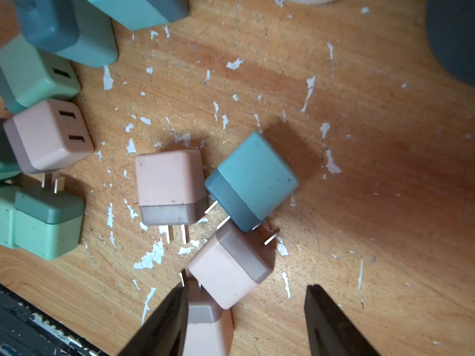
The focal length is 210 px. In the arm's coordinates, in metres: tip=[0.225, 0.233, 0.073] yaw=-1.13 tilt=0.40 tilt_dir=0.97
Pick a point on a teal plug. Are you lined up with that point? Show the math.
Teal plug: at (254, 177)
Spot straight below the gripper: (258, 261)
Offset right in the image ≈ -0.004 m
Offset up in the image ≈ 0.048 m
Image right, in the arm's axes = (cos(yaw), sin(yaw)) = (cos(-1.13), sin(-1.13)) = (0.427, -0.904)
Image up, in the arm's axes = (-sin(yaw), cos(yaw)) = (0.904, 0.427)
Move = offset right × image right + offset up × image up = -0.004 × (0.427, -0.904) + 0.048 × (0.904, 0.427) = (0.042, 0.024) m
New position = tip + move = (0.225, 0.233) + (0.042, 0.024) = (0.267, 0.257) m
Distance to move = √(0.042² + 0.024²) = 0.048 m
Lined up (within 0.02 m)? 0.048 ≥ 0.02, so no
